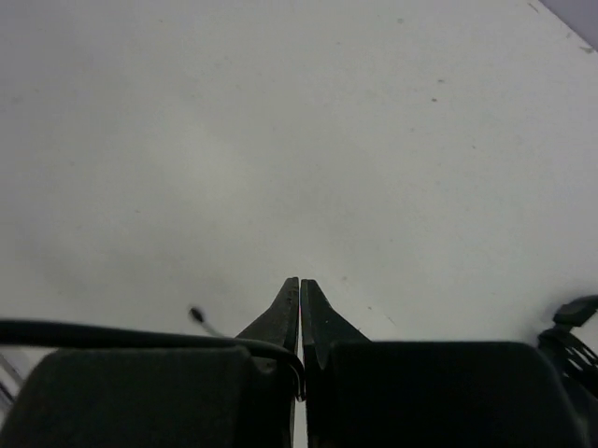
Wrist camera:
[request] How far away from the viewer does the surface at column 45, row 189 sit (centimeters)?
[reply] 36.7 centimeters
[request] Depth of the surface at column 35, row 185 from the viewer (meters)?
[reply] 0.367 meters
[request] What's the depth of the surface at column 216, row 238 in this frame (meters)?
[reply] 0.372 meters
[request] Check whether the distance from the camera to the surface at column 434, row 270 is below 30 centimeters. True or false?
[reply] false
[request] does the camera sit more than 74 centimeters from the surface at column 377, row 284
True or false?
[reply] false
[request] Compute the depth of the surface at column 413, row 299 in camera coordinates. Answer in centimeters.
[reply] 37.6 centimeters
